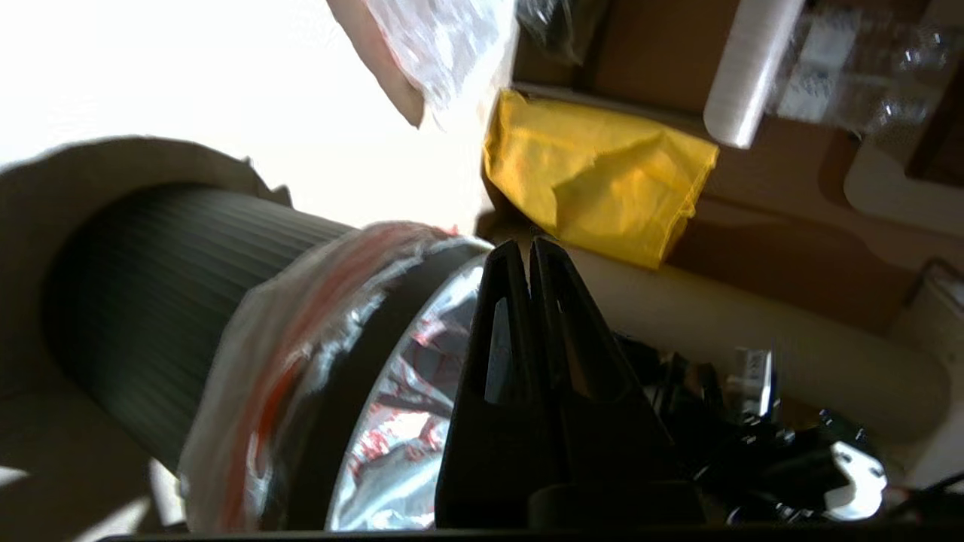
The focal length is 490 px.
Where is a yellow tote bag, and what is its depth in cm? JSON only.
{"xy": [597, 170], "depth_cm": 74.8}
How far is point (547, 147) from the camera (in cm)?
76.1
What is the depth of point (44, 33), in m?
0.293
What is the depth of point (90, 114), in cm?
32.8
